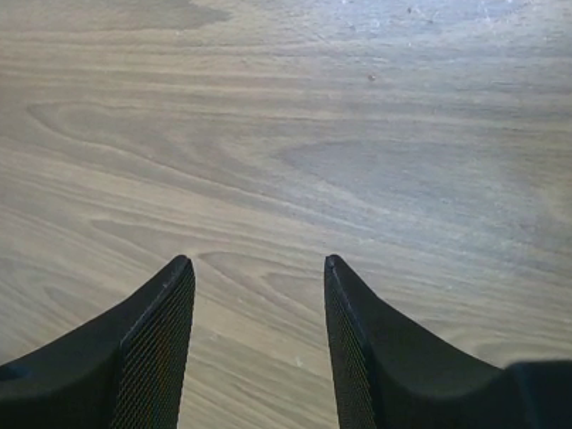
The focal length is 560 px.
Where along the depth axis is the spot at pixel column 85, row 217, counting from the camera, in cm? 37.0
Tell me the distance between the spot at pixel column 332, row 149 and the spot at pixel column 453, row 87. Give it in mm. 61
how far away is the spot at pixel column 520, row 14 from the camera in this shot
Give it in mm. 194
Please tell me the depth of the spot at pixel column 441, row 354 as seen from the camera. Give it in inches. 3.2
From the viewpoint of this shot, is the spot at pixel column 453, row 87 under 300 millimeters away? Yes.
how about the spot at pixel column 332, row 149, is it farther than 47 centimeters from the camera No.
